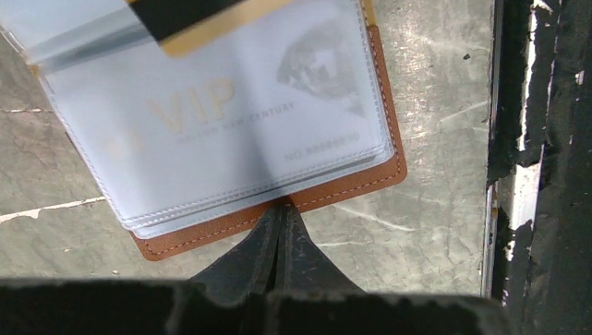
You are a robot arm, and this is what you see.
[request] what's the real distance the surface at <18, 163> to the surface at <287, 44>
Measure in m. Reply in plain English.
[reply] Roughly 0.102 m.
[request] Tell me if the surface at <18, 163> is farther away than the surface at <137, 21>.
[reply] Yep.
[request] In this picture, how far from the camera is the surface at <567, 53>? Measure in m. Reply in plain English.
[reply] Depth: 0.132 m.
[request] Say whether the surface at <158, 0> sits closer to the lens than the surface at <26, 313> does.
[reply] Nope.
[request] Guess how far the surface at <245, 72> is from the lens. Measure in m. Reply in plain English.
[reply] It's about 0.118 m away.
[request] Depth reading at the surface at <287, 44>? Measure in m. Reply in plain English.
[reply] It's about 0.116 m away.
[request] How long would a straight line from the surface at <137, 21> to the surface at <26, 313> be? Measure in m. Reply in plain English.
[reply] Estimated: 0.096 m.
